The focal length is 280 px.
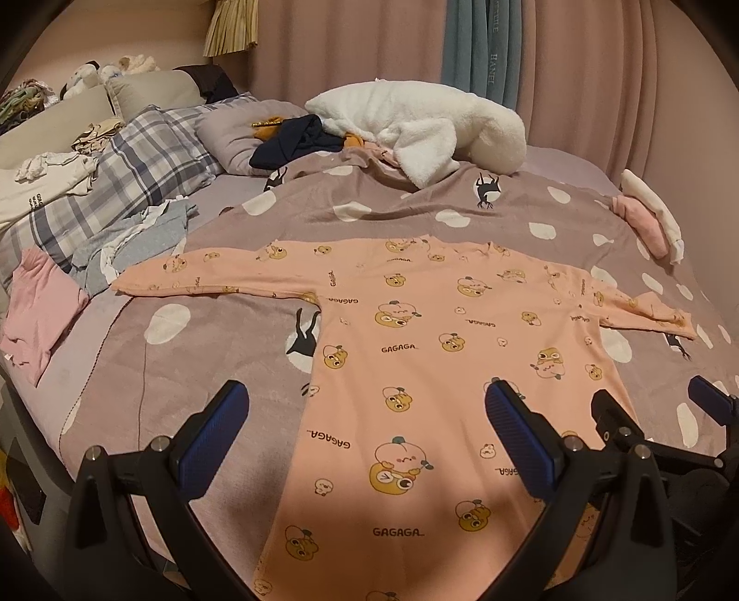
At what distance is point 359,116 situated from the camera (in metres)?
0.588

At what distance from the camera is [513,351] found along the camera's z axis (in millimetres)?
258

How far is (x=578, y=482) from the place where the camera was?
45 mm

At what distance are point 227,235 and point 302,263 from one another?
165 millimetres

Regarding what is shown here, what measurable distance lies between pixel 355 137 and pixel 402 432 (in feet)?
2.101

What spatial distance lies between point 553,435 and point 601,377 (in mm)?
265

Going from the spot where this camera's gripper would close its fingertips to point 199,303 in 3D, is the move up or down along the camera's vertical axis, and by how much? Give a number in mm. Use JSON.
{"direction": "up", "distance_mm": 34}

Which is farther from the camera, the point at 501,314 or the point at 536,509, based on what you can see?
the point at 501,314

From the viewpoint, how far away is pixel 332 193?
501 mm

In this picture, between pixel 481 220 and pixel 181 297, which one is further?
pixel 481 220

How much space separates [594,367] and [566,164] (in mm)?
1026

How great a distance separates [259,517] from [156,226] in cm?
54.2

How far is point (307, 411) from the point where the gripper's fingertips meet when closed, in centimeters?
9.6

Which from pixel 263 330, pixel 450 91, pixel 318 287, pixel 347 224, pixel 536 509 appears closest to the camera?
pixel 536 509

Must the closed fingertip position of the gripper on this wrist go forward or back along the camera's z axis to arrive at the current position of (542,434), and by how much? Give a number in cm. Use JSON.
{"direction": "back", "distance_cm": 6.2}

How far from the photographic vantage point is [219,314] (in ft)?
0.943

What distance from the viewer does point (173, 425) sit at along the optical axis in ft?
0.595

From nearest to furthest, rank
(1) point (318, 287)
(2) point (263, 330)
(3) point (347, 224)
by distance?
(2) point (263, 330) < (1) point (318, 287) < (3) point (347, 224)

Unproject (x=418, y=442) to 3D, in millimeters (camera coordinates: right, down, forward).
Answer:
(35, 103, 188)

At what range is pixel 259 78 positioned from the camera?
42.01 inches

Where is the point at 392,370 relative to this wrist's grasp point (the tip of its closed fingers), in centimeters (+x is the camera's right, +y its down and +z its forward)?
(1.9, 2.4, 10.9)

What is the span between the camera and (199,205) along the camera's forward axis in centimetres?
54.4

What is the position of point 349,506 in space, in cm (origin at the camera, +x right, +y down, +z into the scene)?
(-1.4, 13.2, 14.9)

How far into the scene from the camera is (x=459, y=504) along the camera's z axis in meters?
0.150

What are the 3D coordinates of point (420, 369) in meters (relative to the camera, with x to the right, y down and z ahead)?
(0.043, 0.058, 0.239)

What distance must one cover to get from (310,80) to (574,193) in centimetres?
129.1

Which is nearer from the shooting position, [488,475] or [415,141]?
[488,475]
